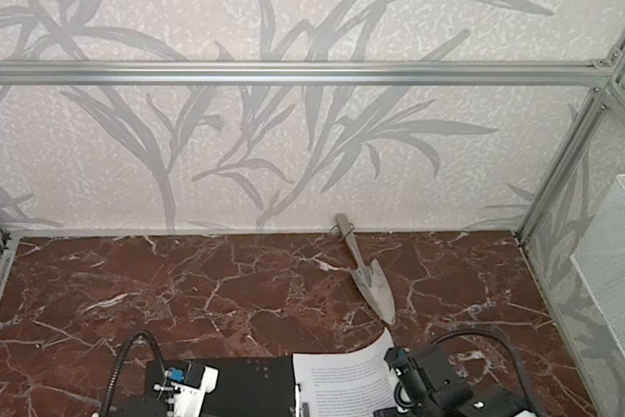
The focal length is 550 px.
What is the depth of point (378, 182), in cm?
118.2
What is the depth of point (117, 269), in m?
1.178
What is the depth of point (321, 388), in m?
0.989
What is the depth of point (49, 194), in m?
1.194
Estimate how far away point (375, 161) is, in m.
1.148
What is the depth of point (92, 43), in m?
0.941
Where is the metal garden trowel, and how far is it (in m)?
(370, 278), 1.153 m
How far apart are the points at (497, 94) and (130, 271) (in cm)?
79.7
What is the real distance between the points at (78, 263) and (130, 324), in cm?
21.4
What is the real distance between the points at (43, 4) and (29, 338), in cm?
58.9
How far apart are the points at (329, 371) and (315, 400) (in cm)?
6.8
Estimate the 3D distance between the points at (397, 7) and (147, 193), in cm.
60.0
